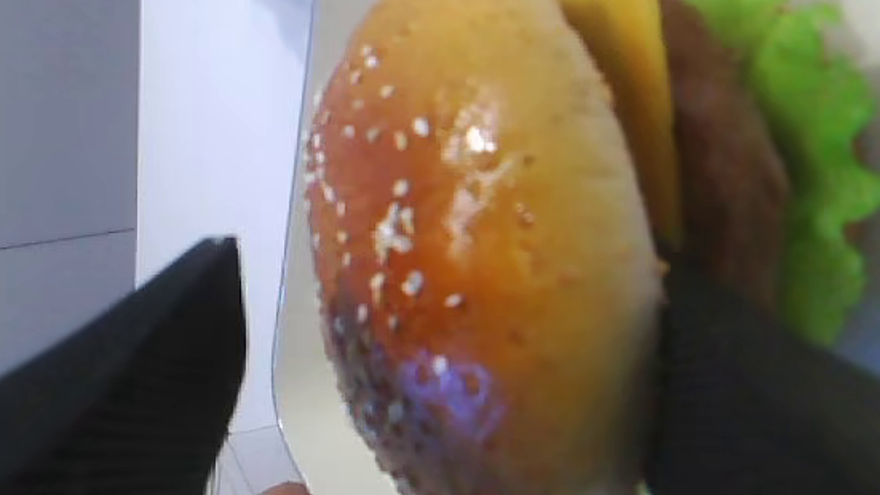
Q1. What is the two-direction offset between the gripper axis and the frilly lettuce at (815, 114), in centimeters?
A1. 6.1 right / 2.9 up

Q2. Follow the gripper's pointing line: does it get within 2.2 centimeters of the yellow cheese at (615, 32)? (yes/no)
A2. no

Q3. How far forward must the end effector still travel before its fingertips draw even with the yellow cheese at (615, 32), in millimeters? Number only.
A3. 6

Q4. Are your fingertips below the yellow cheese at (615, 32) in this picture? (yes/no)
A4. yes

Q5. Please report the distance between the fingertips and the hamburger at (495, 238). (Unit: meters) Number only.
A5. 0.036

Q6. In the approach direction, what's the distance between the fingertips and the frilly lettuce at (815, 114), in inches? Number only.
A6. 0.5

